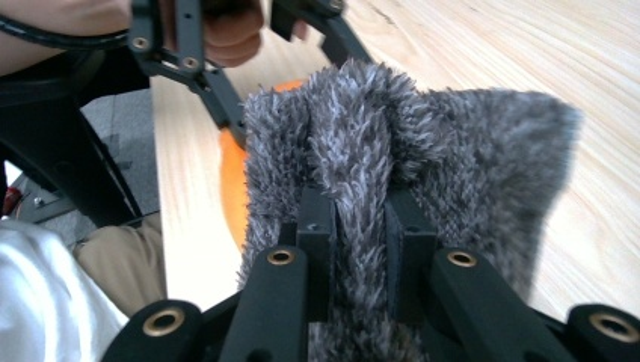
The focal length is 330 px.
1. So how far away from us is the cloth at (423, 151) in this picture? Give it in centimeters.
8.3 cm.
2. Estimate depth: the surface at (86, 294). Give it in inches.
11.0 in.
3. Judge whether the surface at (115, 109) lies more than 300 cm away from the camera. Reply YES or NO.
NO.
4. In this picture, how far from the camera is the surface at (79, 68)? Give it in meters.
0.309 m.
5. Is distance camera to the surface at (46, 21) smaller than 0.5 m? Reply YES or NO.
YES.
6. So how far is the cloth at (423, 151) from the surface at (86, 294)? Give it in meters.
0.317 m.
